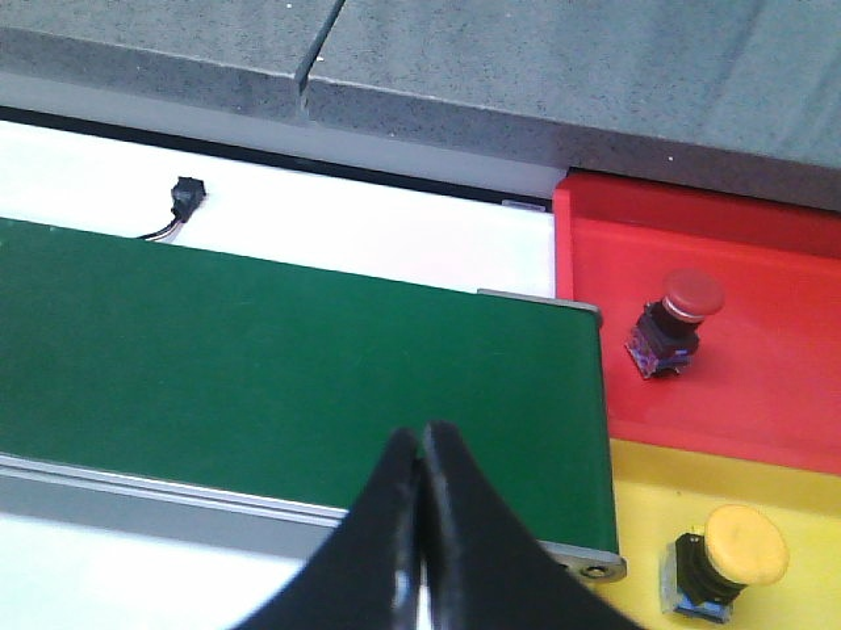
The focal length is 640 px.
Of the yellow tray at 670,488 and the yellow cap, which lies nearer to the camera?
Measured from the camera, the closer of the yellow tray at 670,488 and the yellow cap is the yellow cap.
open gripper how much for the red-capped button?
The red-capped button measures 3.4 centimetres across.
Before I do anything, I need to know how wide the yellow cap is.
The estimated width of the yellow cap is 3.6 centimetres.
